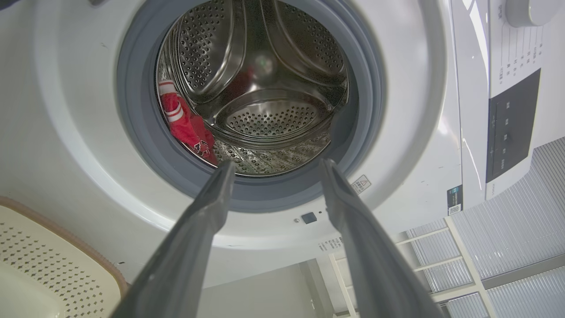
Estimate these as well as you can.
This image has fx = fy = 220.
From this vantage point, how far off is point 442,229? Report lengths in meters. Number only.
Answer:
1.695
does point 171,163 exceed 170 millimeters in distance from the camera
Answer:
Yes
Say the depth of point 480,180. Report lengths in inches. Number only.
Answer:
13.2
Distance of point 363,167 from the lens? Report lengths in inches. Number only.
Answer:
13.3
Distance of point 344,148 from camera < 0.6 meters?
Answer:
Yes
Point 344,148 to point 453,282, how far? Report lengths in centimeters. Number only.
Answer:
211.2
